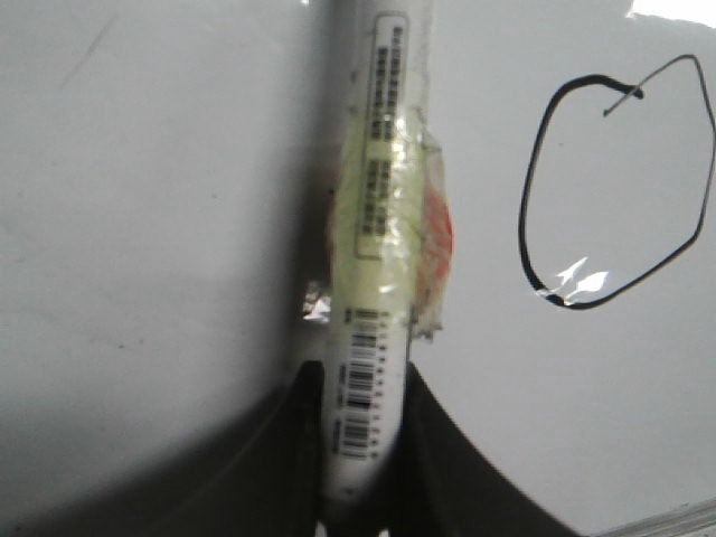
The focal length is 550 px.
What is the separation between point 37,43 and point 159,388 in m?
0.07

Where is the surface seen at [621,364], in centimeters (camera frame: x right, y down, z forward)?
(7.9, 3.5, 16.7)

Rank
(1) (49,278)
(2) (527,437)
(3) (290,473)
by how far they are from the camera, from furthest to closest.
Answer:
(2) (527,437)
(1) (49,278)
(3) (290,473)

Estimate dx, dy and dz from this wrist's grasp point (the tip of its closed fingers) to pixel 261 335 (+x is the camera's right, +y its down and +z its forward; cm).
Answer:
(-2.1, -1.4, 0.5)

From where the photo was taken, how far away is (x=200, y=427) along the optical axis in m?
0.12

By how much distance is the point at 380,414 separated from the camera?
0.287 feet

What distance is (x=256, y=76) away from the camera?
0.12 m

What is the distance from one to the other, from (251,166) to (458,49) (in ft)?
0.19

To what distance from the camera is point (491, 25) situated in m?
0.14

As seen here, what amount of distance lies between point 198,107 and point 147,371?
0.181 ft

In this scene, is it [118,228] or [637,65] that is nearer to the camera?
[118,228]

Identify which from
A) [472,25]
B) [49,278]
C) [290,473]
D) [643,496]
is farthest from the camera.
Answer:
[643,496]

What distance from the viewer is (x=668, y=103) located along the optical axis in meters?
0.16

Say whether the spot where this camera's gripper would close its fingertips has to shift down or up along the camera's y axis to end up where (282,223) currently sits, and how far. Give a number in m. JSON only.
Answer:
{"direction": "up", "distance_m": 0.038}

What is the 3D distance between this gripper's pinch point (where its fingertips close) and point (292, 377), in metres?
0.02

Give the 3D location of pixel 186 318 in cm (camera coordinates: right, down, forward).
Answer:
(-3.6, 1.5, 11.6)

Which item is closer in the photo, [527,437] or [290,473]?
[290,473]

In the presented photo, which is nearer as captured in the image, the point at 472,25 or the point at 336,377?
the point at 336,377

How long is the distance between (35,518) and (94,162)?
7.1 cm

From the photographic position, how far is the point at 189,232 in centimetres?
11.5

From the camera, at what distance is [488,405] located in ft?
0.49

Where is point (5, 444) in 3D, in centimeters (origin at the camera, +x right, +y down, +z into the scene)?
(-6.7, 3.8, 10.6)

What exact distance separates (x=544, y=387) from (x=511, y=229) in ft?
0.15

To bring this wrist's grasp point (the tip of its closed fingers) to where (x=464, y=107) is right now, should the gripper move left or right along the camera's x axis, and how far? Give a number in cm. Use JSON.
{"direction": "right", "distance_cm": 2.7}

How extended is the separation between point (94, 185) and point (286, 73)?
45 millimetres

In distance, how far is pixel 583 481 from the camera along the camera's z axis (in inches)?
6.53

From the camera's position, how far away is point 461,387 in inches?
5.69
